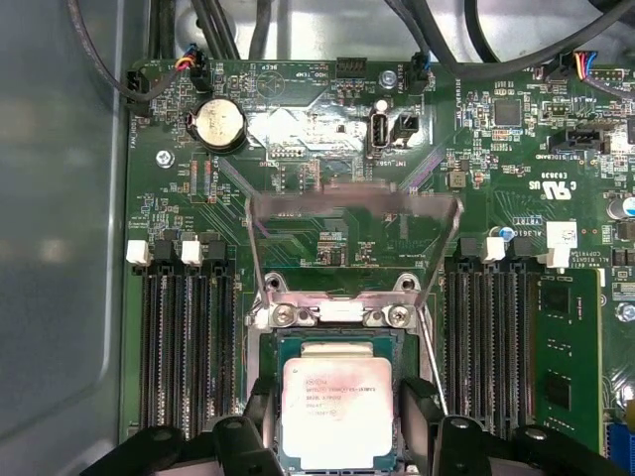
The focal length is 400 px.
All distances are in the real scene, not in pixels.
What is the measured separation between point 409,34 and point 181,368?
7.11 inches

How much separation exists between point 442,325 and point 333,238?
0.06 metres

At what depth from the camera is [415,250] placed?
165 millimetres

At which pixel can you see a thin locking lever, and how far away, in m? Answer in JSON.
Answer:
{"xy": [430, 351], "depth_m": 0.161}

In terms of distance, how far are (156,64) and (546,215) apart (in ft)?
0.59

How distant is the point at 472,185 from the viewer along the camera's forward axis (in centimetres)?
16.7

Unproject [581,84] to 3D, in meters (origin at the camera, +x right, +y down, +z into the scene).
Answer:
(0.116, -0.069, 0.170)

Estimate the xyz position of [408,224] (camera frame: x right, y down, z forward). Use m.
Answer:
(0.039, -0.007, 0.165)

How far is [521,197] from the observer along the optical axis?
16.6 centimetres

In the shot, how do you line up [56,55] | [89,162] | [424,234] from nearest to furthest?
[56,55] < [89,162] < [424,234]

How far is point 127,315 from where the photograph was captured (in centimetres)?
16.1

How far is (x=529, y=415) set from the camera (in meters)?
0.16

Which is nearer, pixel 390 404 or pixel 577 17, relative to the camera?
pixel 390 404

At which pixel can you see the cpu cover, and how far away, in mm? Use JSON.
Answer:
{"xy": [357, 210], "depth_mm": 166}

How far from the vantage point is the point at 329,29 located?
18.4cm

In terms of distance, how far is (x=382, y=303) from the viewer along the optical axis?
161 mm

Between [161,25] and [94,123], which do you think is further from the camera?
[161,25]

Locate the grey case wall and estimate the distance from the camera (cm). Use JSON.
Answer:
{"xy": [59, 249], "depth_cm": 12.6}

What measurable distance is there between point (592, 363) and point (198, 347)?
0.471ft

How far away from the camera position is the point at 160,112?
167 mm

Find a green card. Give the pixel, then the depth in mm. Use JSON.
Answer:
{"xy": [571, 357], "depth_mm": 138}
